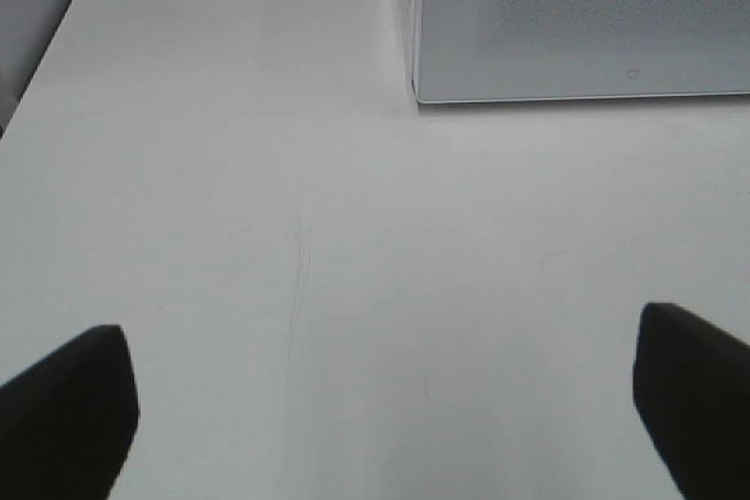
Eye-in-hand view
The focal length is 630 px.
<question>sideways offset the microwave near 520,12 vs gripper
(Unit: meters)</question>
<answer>Right: 0.109m</answer>
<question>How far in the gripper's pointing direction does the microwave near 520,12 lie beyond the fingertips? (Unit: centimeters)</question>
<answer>41.0cm</answer>
